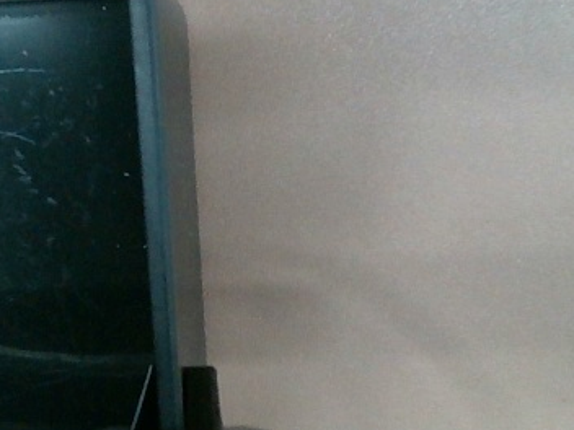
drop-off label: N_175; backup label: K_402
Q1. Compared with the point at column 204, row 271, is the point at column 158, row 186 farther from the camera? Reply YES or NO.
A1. NO

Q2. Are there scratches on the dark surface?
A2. Yes, the dark surface has some light scratches and marks on it.

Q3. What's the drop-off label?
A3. It's N_175.

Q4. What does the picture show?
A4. A scratched, glossy black object with a grey edge sits on the left, against a plain pale beige-grey surface.

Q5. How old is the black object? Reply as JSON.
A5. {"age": null, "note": "can't tell from the photo"}

